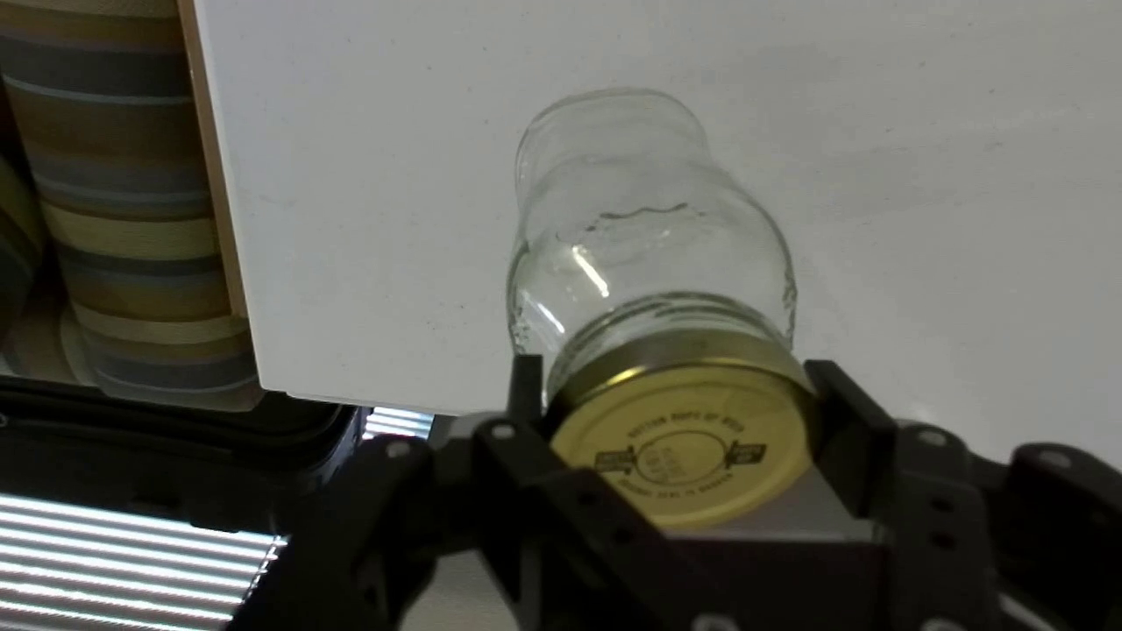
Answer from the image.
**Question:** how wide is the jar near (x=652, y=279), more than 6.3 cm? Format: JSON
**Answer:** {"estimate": true}

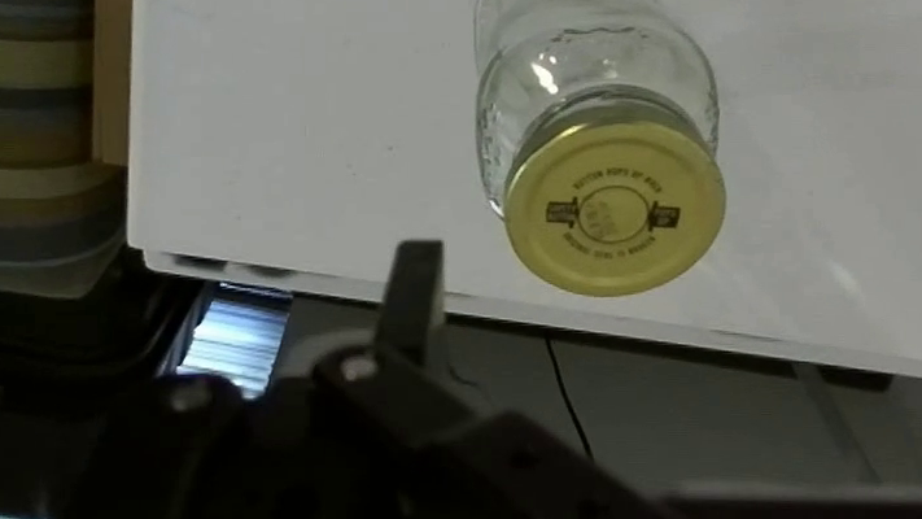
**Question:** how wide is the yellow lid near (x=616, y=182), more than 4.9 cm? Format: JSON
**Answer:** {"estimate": true}

